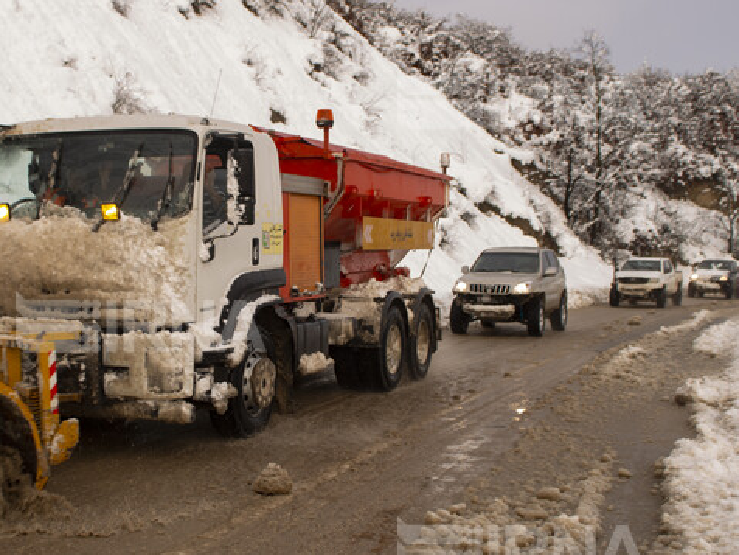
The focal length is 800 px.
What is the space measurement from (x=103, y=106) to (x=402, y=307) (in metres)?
9.41

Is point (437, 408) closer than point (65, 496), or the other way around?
point (65, 496)

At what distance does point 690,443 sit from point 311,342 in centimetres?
387

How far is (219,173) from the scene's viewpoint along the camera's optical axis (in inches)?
269

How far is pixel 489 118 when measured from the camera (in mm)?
40540

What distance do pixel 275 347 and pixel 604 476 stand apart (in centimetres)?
344

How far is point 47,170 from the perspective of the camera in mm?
6586

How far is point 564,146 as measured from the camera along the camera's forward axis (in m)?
39.7

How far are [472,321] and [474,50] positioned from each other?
3564cm

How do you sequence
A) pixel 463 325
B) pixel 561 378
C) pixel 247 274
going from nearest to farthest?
pixel 247 274
pixel 561 378
pixel 463 325

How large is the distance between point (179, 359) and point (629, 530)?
3431mm

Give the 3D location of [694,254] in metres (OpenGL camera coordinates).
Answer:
(17.98, 1.26, -47.90)

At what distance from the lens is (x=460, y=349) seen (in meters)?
15.4

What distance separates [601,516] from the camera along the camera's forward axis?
5.61 metres

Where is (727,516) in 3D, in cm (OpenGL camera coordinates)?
(220, -150, -530)

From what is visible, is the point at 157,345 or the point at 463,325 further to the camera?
the point at 463,325

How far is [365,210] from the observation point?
1049 cm

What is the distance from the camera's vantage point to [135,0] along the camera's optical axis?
21470mm

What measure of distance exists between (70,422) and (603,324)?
16.6 meters

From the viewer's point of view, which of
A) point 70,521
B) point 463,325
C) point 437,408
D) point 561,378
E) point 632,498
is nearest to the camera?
point 70,521

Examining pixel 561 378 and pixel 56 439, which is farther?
pixel 561 378

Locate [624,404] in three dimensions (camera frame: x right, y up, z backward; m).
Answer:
(2.90, -1.48, -9.69)

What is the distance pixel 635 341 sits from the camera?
16289 millimetres
